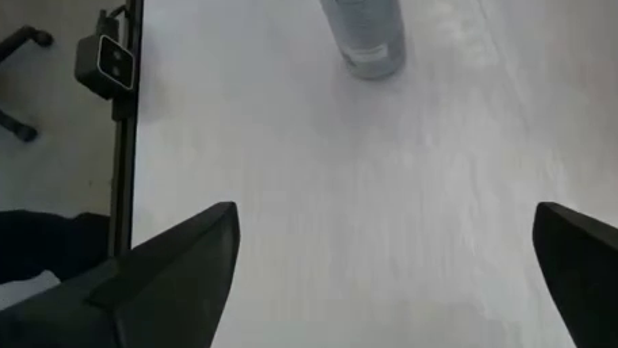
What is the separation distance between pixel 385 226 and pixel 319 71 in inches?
6.20

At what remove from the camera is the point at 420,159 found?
350 mm

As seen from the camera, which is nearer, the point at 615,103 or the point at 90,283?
the point at 90,283

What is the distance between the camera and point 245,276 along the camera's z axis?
36.3cm

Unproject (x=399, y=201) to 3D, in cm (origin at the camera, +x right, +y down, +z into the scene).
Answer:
(7.1, 2.1, 34.5)

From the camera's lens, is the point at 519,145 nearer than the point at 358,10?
No

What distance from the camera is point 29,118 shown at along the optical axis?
173.6cm

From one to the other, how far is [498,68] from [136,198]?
33.8cm

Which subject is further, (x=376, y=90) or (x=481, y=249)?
(x=376, y=90)

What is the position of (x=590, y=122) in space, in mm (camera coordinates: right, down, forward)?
(216, -39, 319)

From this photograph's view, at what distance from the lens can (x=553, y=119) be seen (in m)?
0.328

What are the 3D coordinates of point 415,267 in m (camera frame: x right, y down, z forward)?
(0.079, 0.069, 0.326)

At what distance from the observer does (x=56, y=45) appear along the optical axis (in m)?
1.826

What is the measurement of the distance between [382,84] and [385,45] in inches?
1.87

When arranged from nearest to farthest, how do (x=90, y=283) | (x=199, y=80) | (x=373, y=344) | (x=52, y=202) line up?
(x=90, y=283), (x=373, y=344), (x=199, y=80), (x=52, y=202)

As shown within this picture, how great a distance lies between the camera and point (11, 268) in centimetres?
82.0

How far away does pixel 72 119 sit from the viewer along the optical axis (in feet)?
5.463

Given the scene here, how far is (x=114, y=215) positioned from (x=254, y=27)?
0.723ft

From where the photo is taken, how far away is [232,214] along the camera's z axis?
103 mm

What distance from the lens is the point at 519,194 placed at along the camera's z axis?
320 millimetres

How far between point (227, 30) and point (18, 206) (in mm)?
1495

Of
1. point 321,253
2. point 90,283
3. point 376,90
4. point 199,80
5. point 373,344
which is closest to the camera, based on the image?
point 90,283

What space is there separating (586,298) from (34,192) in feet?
5.962
